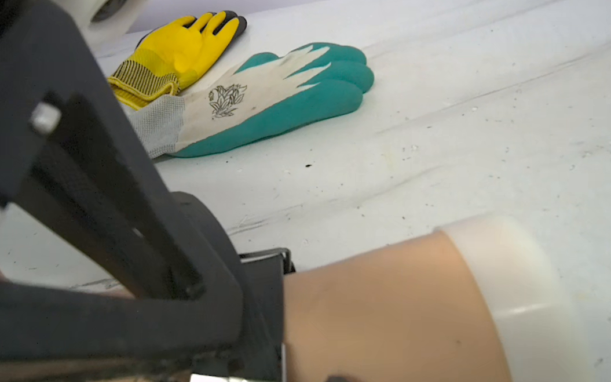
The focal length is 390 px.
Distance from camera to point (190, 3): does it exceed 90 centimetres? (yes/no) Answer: No.
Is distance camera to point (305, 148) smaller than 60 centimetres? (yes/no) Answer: Yes.
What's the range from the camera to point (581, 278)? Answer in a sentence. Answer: The camera is separated from point (581, 278) by 17.5 centimetres.
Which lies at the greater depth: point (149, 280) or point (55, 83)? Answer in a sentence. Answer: Of point (149, 280) and point (55, 83), the one farther from the camera is point (149, 280).
